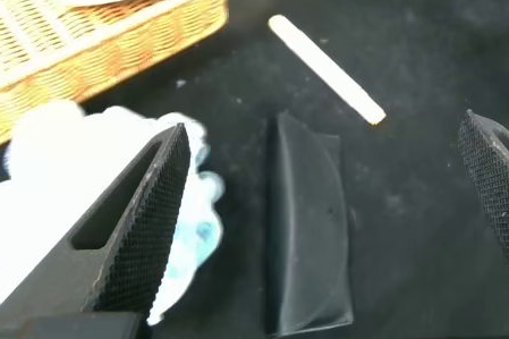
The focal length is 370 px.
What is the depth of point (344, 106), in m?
0.372
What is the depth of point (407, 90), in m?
0.398
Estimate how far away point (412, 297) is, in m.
0.310
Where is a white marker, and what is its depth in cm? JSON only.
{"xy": [297, 41], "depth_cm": 38.4}
